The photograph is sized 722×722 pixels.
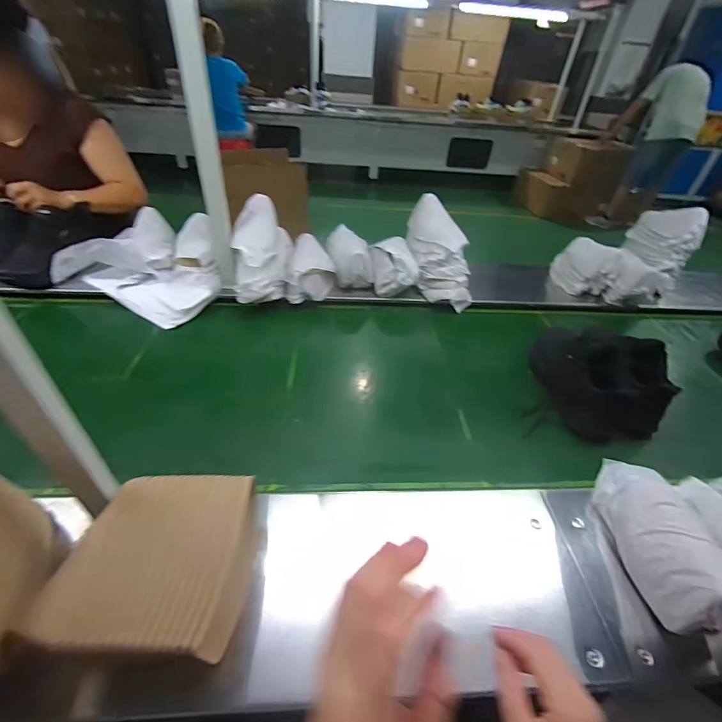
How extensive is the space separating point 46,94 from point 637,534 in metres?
1.638

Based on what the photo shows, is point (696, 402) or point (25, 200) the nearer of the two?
point (696, 402)

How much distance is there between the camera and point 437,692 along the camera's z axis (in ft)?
0.619

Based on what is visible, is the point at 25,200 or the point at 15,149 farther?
the point at 15,149

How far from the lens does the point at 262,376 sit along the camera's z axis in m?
1.105

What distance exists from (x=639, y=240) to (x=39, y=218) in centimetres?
157.9

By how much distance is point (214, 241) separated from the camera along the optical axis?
913mm

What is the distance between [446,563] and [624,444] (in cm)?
41.2

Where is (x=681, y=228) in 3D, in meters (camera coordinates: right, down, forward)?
(0.814, -0.337, 0.932)

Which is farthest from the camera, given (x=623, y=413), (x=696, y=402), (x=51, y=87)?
(x=51, y=87)

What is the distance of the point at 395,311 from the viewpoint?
0.959 meters

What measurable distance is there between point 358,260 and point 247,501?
64.5 centimetres

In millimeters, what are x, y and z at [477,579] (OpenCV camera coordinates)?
(147, 275, 462)

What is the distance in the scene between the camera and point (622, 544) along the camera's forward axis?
0.490 meters

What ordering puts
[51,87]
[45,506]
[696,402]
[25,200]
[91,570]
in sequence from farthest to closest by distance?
[51,87] → [25,200] → [696,402] → [45,506] → [91,570]

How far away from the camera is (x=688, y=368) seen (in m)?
0.842

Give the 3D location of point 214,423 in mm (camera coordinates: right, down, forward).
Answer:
(-419, 180, 1049)

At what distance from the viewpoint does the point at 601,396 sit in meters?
0.638

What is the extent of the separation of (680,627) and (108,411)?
3.346 feet

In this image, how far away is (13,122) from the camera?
0.985m

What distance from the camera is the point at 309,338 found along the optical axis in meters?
1.011

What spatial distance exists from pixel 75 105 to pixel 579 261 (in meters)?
1.516
